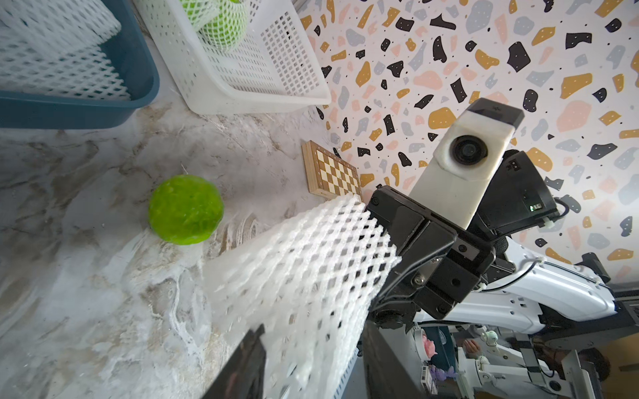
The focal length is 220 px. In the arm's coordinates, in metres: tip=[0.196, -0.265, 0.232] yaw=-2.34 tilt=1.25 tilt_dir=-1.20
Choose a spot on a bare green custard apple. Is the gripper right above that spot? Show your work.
Bare green custard apple: at (185, 209)
Spot straight below the gripper: (133, 351)
Offset right in the picture ≈ -0.018 m (as if seen from straight overhead; perspective puts the point's pixel right of the landing spot)
Offset up in the picture ≈ 0.112 m
Picture right, in the arm's axes = (cos(yaw), sin(yaw)) = (cos(-2.34), sin(-2.34)) = (-0.696, -0.718)
Picture up, in the arm's axes = (-sin(yaw), cos(yaw)) = (0.718, -0.696)
Move = offset right × picture right + offset up × picture up = -0.018 × (-0.696, -0.718) + 0.112 × (0.718, -0.696) = (0.093, -0.065) m
New position = tip + move = (0.196, -0.265) + (0.093, -0.065) = (0.289, -0.330) m
Distance to move = √(0.093² + (-0.065)²) = 0.113 m
Lined up (within 0.02 m)? 0.113 ≥ 0.02, so no
